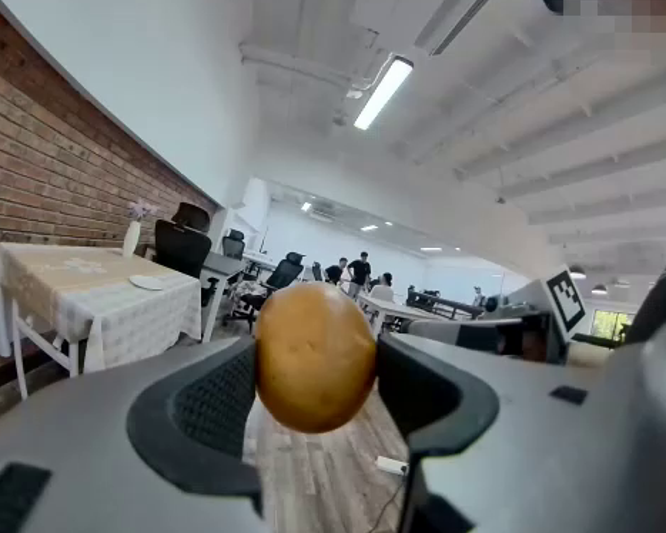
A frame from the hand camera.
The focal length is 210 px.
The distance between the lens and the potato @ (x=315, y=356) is 88 millimeters.
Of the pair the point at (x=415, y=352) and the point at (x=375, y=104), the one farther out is the point at (x=375, y=104).
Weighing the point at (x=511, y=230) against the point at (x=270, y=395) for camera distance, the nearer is the point at (x=270, y=395).
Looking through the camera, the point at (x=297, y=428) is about 92 millimeters away.
